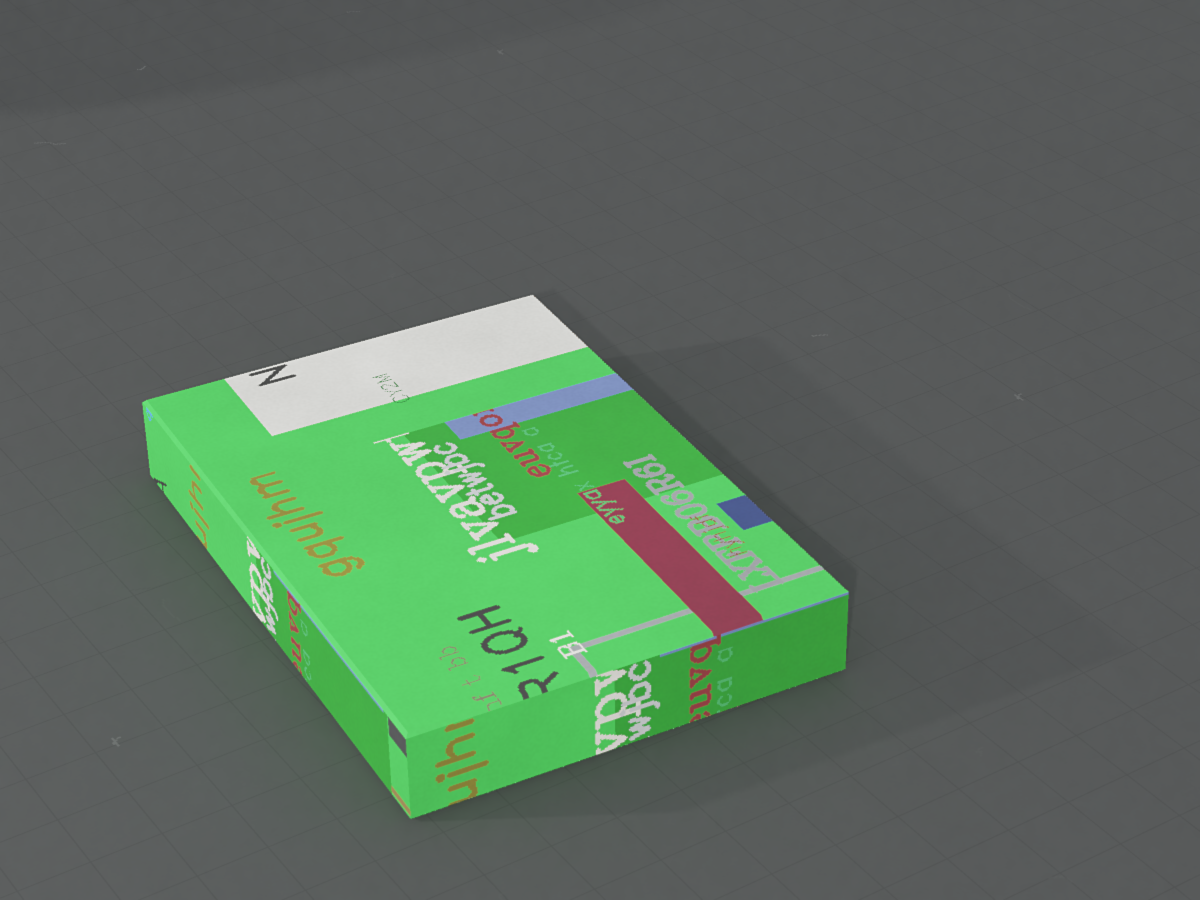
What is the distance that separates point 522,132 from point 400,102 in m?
0.040

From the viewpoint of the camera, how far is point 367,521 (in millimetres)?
610

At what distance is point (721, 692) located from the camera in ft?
1.918

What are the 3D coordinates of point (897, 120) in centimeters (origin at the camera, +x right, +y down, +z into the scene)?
(8.2, -9.1, 81.1)

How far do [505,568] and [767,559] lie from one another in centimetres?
5.3

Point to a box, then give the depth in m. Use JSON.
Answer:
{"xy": [489, 550], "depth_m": 0.601}

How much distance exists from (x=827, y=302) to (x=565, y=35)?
6.77 inches

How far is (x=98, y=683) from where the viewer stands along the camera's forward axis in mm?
599

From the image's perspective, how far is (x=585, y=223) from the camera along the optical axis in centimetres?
76.3

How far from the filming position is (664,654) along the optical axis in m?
0.572

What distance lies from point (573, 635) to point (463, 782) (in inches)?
1.45

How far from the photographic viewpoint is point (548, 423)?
0.642 meters

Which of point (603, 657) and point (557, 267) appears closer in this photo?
point (603, 657)

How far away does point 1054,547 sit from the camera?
0.636m

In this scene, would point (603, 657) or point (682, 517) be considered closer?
point (603, 657)

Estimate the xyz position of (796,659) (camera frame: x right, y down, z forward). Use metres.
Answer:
(0.039, 0.042, 0.590)

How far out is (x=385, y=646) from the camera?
57.3cm

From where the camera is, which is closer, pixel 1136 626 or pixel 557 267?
pixel 1136 626
